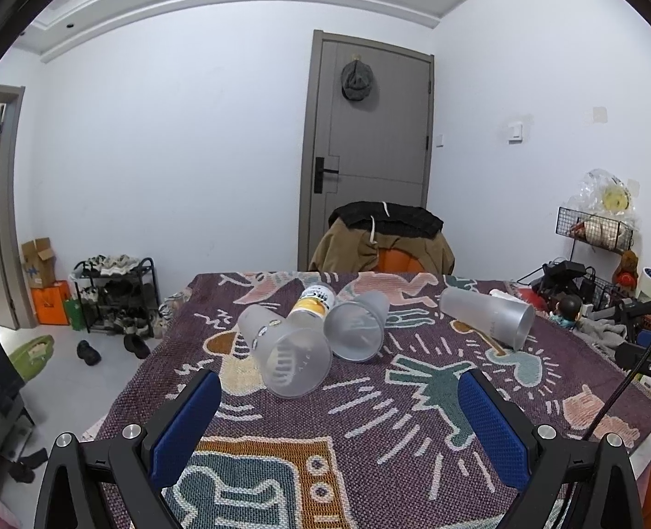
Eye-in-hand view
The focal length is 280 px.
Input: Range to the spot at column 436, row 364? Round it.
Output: 0.4 m
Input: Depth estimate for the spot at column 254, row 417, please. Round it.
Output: 0.3 m
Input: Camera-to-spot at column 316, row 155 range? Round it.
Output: 1.7 m
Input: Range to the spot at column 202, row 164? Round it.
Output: 1.6 m
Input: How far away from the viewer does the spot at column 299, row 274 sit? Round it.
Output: 0.6 m
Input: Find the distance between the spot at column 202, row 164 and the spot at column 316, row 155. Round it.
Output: 0.7 m
